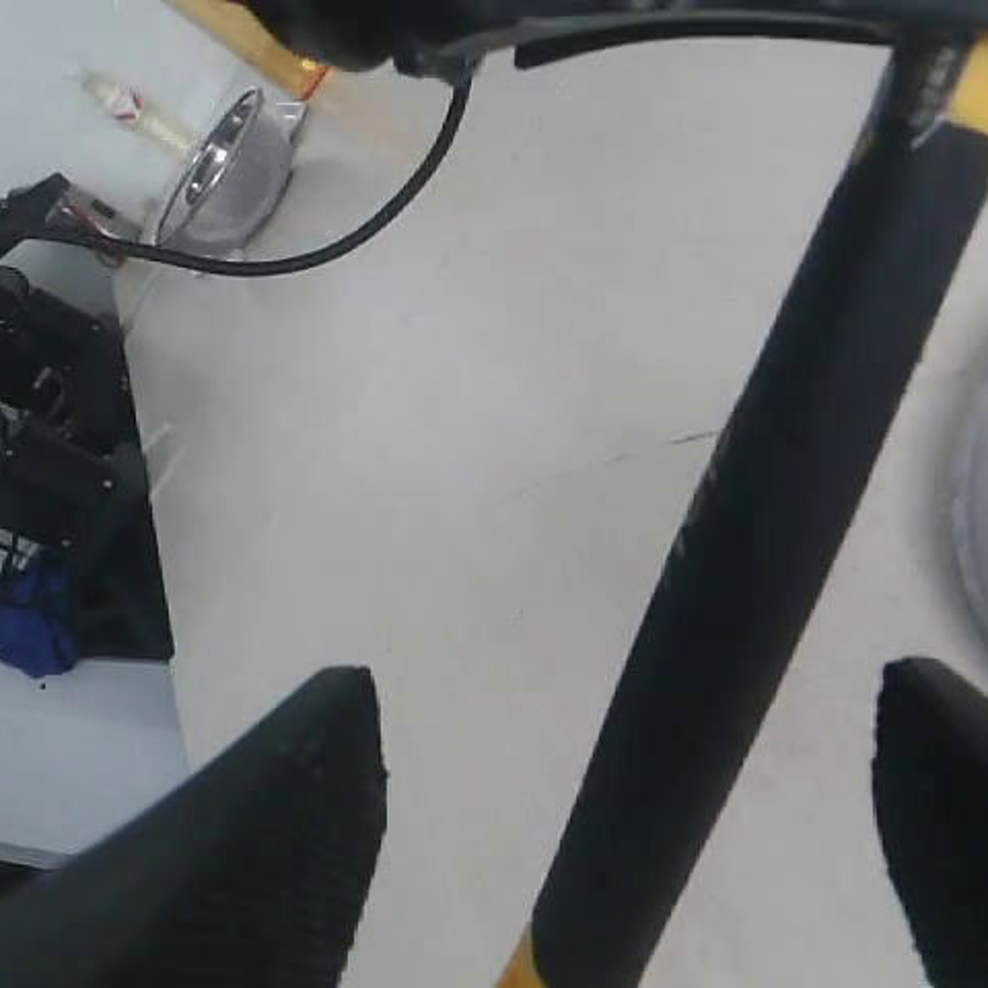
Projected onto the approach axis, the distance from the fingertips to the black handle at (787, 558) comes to 10 millimeters.
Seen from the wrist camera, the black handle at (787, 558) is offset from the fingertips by 19 millimeters to the right.
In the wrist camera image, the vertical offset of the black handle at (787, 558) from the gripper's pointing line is 18 millimeters up.
